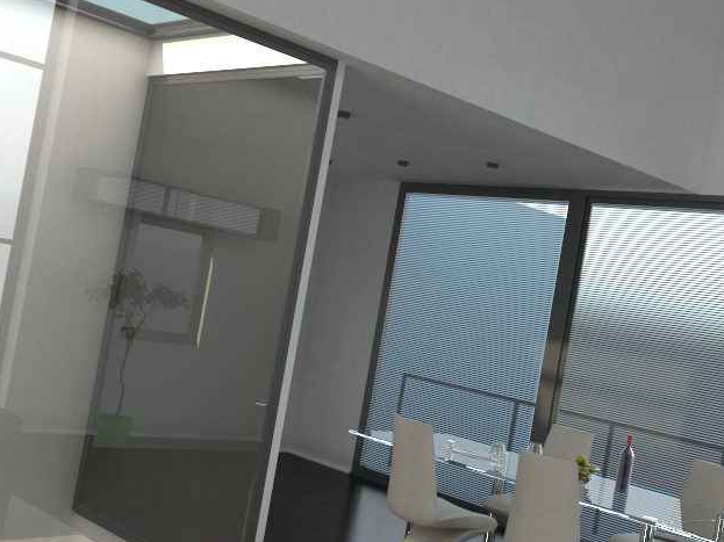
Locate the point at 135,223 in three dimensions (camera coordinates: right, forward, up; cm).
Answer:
(-96, 440, 20)

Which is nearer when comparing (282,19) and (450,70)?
(282,19)

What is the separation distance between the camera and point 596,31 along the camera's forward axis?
6.23 metres

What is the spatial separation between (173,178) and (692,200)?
13.7ft

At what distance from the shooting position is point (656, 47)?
6.68 meters

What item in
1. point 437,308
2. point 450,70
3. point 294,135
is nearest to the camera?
point 294,135

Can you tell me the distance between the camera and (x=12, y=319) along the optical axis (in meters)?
4.08

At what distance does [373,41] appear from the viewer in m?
5.02

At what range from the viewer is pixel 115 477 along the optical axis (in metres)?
4.45

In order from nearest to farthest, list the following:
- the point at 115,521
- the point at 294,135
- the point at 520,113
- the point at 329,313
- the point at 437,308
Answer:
1. the point at 115,521
2. the point at 294,135
3. the point at 520,113
4. the point at 437,308
5. the point at 329,313

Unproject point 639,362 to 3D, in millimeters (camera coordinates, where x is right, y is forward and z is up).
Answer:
(2007, 7399, -663)

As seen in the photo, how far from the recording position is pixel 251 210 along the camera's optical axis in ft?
15.8

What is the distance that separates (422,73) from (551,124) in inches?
43.8

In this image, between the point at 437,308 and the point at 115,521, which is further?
the point at 437,308

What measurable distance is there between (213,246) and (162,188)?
374 millimetres

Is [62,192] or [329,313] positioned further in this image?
[329,313]

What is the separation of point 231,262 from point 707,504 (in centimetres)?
316

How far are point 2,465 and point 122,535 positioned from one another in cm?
67

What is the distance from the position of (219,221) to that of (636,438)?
3941 mm

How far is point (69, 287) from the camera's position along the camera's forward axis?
423cm

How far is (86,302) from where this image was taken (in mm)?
4288

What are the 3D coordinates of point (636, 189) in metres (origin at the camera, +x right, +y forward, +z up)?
(2.01, 7.51, 0.60)

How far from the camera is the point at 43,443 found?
4215mm
